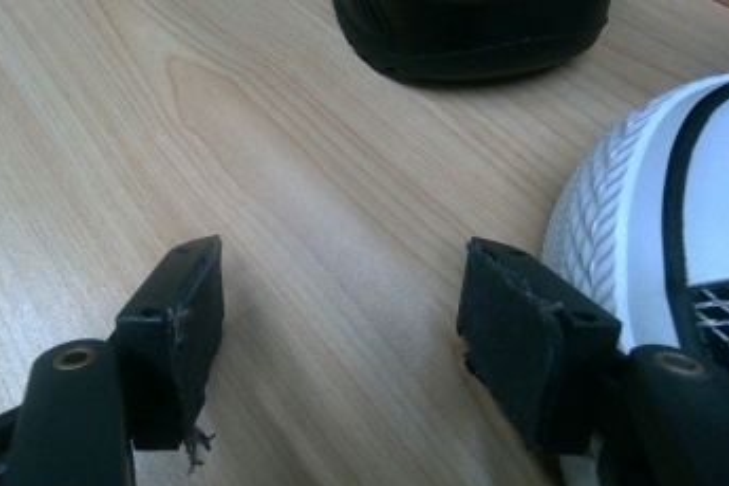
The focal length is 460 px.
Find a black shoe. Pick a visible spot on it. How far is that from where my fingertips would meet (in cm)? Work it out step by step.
Where the fingertips would meet: pixel (333, 280), depth ≈ 11.2 cm
Black shoe: pixel (423, 39), depth ≈ 13.6 cm
Ahead = object depth − fingertip depth = 13.6 − 11.2 = 2.4 cm
Right of the fingertips ≈ 2.9 cm
Down from the fingertips ≈ -7.0 cm
Distance = √(ahead² + right² + down²) = √(2.4² + 2.9² + (-7.0)²) = 7.9 cm
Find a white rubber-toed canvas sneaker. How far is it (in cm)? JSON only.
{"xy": [645, 244], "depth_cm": 7.8}
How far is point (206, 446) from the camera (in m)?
0.09
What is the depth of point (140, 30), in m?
0.17
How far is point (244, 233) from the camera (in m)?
0.12
